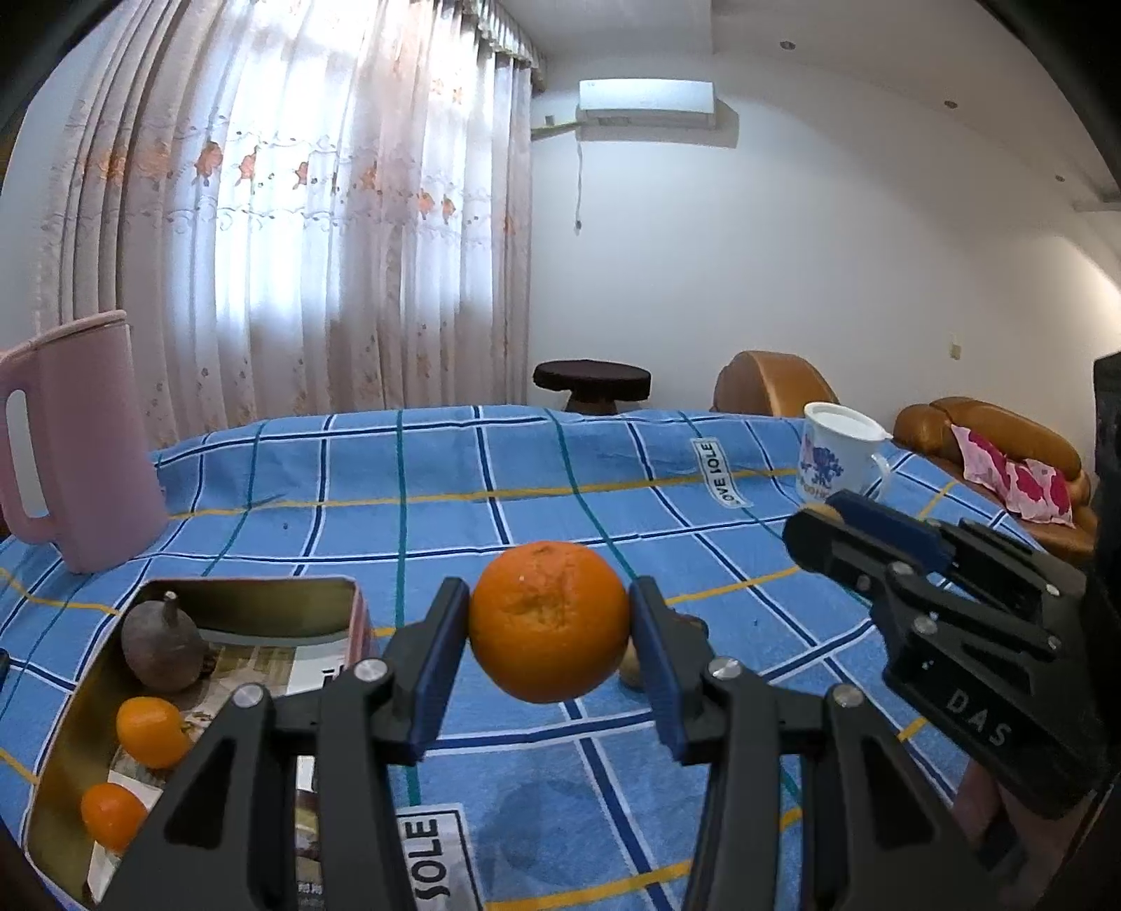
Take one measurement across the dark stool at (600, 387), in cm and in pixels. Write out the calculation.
Physical size ≈ 57.7 cm
Edge pixels: (534, 383), (649, 391)
Size in the image = sqrt((649 - 534)^2 + (391 - 383)^2) = 115 px
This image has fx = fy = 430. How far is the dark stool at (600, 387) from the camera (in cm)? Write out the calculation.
Depth = focal length * physical size / size in the image = 430 * 57.7 / 115 = 215.7 cm
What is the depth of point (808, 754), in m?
0.060
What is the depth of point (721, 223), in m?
2.004
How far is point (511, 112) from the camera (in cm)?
173.9
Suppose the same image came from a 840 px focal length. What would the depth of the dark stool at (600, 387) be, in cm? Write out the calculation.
Depth = focal length * physical size / size in the image = 840 * 57.7 / 115 = 421.5 cm
